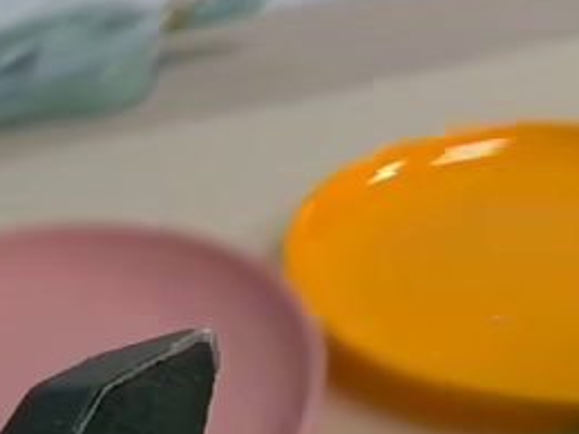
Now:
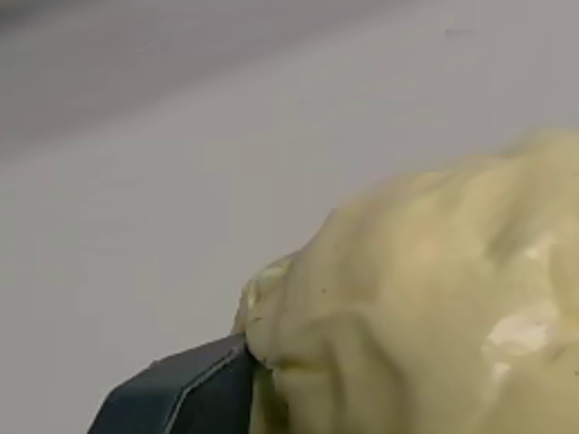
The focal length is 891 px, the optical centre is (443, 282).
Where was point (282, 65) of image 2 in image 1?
[357, 91]
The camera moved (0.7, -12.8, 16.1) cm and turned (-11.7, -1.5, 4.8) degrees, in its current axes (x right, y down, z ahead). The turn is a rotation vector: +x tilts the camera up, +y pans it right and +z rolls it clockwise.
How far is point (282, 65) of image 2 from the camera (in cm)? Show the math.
In image 1: (357, 91)
Lens distortion: small
With the camera's turn undone = (357, 91) rotated by (11.7, 1.5, -4.8) degrees = (351, -102)
Parallax in y = -102 - 65 = -167 px
Pixels from centre = -102 - 282 = -384 px
Depth = (focal length * move down - pixels from centre * move ahead) / parallax = (891 * (-12.8) - (-384) * 16.1) / (-167) = (-11404.8 - (-6182.4)) / (-167) = -5222.4 / (-167) = 31.3 cm
